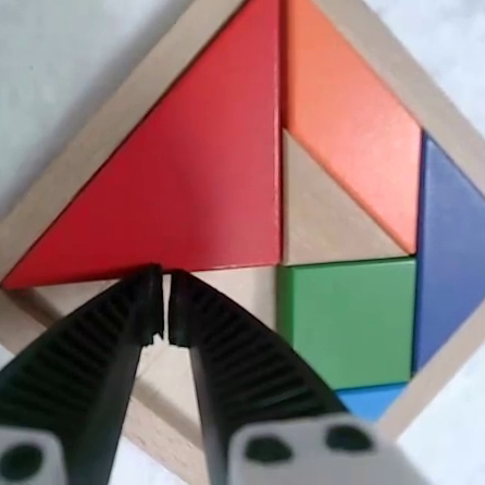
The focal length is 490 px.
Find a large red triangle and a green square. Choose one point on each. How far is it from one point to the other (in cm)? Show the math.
Large red triangle: at (187, 181), depth ≈ 12.0 cm
Green square: at (345, 323), depth ≈ 13.0 cm
Gap in the image plane ≈ 5.6 cm
Depth gap = 13.0 − 12.0 = 1.0 cm
Total distance = √(gap in the image plane² + depth gap²) = √(5.6² + 1.0²) = 5.7 cm
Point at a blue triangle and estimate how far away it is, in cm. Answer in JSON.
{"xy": [464, 246], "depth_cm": 13.2}
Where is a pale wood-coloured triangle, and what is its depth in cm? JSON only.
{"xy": [318, 219], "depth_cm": 12.5}
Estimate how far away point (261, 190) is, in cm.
12.2
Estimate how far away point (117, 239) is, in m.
0.12
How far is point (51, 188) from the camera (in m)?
0.12
